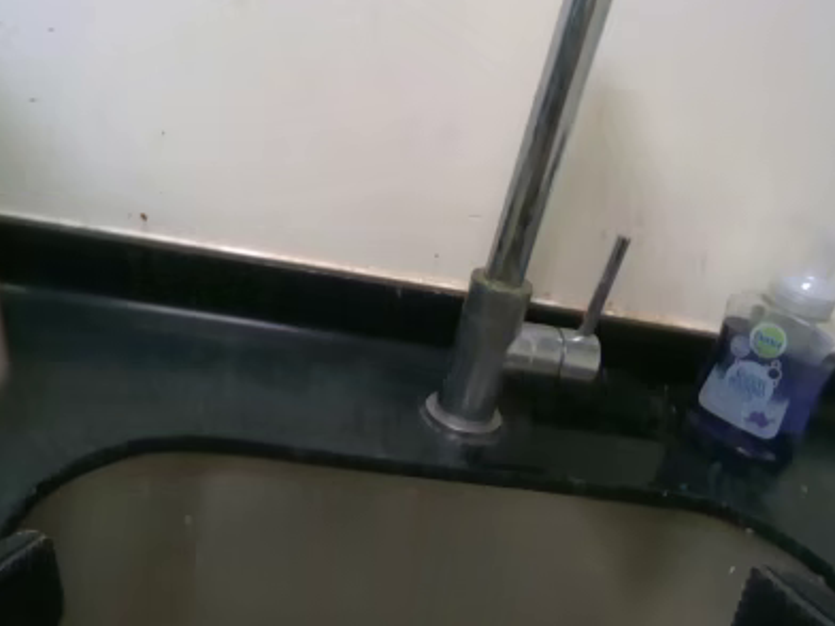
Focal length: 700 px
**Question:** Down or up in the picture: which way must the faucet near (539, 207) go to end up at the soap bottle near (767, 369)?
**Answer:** down

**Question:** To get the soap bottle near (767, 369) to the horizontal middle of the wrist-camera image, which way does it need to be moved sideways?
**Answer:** left

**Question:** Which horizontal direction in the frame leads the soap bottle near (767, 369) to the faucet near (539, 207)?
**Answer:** left

